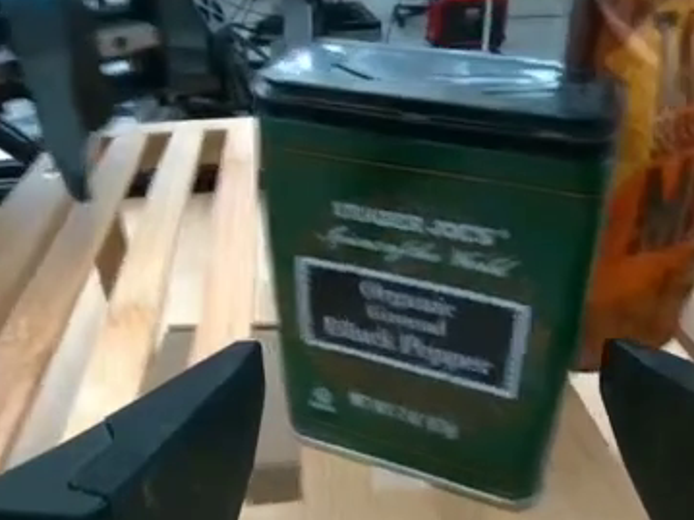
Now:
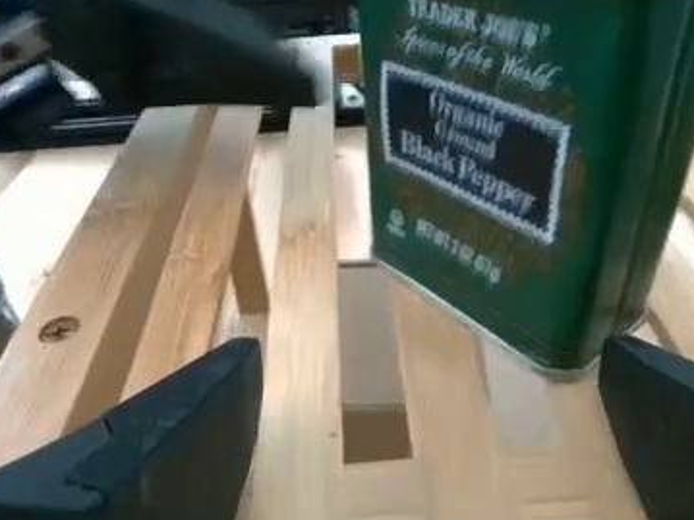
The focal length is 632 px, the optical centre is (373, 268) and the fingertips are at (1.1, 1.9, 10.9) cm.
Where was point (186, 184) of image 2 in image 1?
[33, 267]
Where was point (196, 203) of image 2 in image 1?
[37, 286]
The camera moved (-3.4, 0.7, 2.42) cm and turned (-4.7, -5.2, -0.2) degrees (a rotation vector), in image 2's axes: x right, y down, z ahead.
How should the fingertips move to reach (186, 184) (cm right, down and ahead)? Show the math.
Same point in image 1: (33, 267)
Lens distortion: small
Without the rotation = (33, 267) rotated by (4.7, 5.2, 0.2) degrees = (103, 215)
Shift in x = 103 − 186 = -83 px
Pixels from centre = 103 − 373 = -270 px
Depth = (focal length × move right − pixels from centre × move ahead) ÷ shift = (632 × (-3.4) − (-270) × 2.42) ÷ (-83) = (-2148.8 − (-653.4)) ÷ (-83) = -1495.4 ÷ (-83) = 18.0 cm
Right of the camera = (x − centre x) × depth ÷ focal length = (186 − 373) × 18.0 ÷ 632 = -5.3 cm
Down from the camera = (y − centre y) × depth ÷ focal length = (184 − 268) × 18.0 ÷ 632 = -2.4 cm
Offset = (right, down, depth) − fingertips = (-5.3, -2.4, 18.0) − (1.1, 1.9, 10.9) = (-6.4, -4.3, 7.1) cm
Between the fingers? no
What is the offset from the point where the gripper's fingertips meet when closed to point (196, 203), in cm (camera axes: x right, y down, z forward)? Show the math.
Same point in image 1: (37, 286)
Lens distortion: small
Without the rotation = (37, 286) rotated by (4.7, 5.2, 0.2) degrees = (107, 233)
Shift in x = 107 − 196 = -89 px
Pixels from centre = 107 − 373 = -266 px
Depth = (focal length × move right − pixels from centre × move ahead) ÷ shift = (632 × (-3.4) − (-266) × 2.42) ÷ (-89) = (-2148.8 − (-643.72)) ÷ (-89) = -1505.08 ÷ (-89) = 16.9 cm
Right of the camera = (x − centre x) × depth ÷ focal length = (196 − 373) × 16.9 ÷ 632 = -4.7 cm
Down from the camera = (y − centre y) × depth ÷ focal length = (203 − 268) × 16.9 ÷ 632 = -1.7 cm
Offset = (right, down, depth) − fingertips = (-4.7, -1.7, 16.9) − (1.1, 1.9, 10.9) = (-5.8, -3.6, 6.0) cm
Between the fingers? no
